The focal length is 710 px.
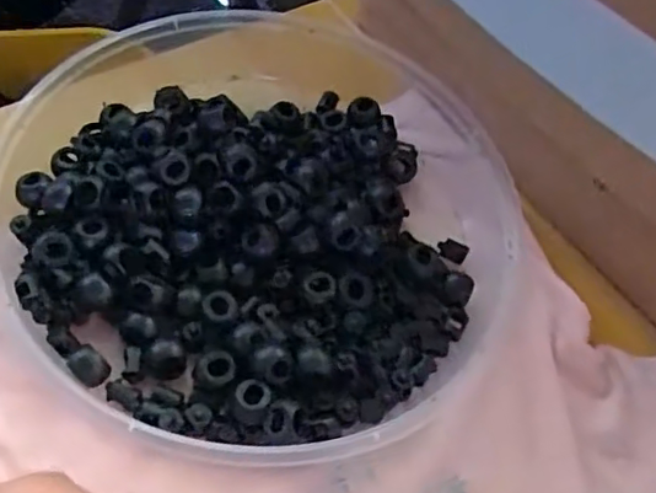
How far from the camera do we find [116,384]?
284mm

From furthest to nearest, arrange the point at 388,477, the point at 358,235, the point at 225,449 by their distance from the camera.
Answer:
the point at 358,235
the point at 388,477
the point at 225,449

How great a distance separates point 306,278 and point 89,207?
103 millimetres

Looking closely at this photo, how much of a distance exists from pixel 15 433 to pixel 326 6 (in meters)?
0.325

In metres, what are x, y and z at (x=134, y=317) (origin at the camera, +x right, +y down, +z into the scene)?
(-0.082, 0.030, 0.294)

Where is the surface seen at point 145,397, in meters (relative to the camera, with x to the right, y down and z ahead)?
(-0.074, 0.062, 0.283)

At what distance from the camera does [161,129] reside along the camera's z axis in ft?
1.101

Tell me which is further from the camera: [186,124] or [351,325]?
[186,124]

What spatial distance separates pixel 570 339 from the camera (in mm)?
333

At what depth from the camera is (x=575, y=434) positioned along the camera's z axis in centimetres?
31.6

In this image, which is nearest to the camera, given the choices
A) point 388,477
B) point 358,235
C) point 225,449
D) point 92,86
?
point 225,449

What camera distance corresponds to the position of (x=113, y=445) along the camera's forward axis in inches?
10.95

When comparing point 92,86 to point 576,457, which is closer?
point 576,457

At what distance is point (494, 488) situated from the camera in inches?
11.64

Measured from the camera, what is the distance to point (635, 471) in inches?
12.21

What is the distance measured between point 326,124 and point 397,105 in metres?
0.050

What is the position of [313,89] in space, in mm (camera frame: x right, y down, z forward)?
(-8, -88, 400)

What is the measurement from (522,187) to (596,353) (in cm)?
10.4

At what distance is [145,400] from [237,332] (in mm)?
46

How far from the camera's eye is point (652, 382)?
329 millimetres

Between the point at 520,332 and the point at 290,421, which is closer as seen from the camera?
the point at 290,421

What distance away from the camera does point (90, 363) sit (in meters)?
0.282

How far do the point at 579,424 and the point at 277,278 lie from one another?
146 millimetres
